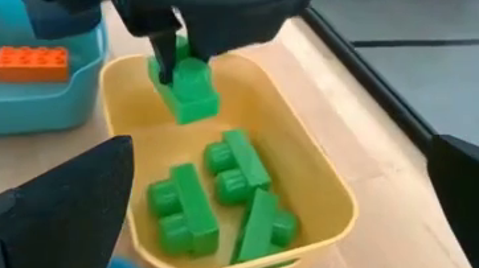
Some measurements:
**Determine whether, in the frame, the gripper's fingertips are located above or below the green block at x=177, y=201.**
Above

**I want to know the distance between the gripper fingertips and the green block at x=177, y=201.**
Approximately 219 millimetres

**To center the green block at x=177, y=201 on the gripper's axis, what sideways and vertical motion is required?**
Left 56 millimetres / down 137 millimetres

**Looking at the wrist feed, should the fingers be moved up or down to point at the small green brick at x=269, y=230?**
Down

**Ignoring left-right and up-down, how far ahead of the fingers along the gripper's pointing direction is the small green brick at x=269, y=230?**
Approximately 146 millimetres

